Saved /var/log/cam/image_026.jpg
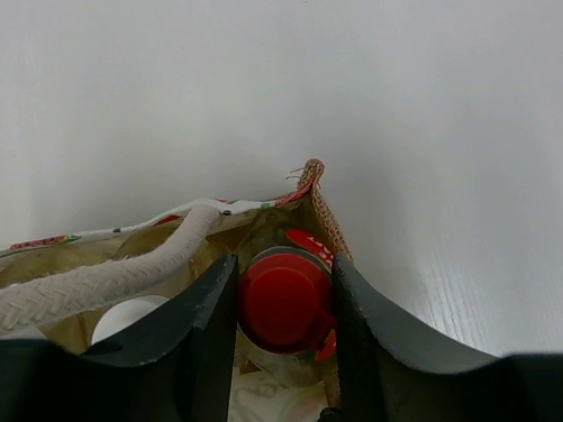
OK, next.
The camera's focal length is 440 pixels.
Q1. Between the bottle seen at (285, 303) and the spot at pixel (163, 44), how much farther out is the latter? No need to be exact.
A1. 9 inches

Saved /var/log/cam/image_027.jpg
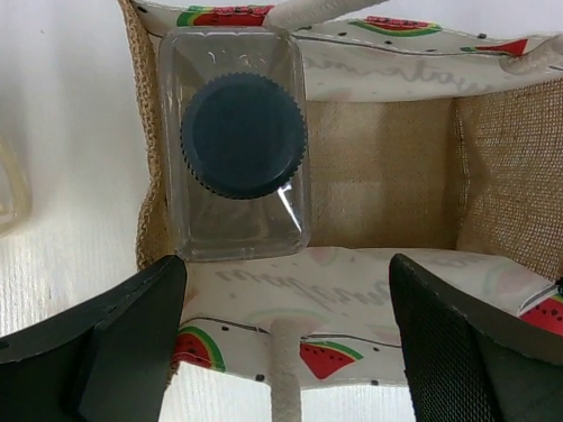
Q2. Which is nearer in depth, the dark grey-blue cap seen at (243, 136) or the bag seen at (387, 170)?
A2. The dark grey-blue cap

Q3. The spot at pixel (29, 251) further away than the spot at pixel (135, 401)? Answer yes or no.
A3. Yes

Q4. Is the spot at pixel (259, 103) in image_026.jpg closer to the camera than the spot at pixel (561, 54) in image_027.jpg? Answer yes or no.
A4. No

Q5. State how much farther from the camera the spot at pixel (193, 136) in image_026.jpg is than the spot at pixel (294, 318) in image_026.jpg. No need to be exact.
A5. 9 inches

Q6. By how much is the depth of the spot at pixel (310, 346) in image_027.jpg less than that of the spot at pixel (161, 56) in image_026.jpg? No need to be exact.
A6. 7 inches

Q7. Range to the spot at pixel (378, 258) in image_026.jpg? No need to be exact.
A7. 13 inches

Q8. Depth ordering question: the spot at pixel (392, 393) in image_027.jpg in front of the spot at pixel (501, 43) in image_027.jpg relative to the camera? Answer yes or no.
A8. No

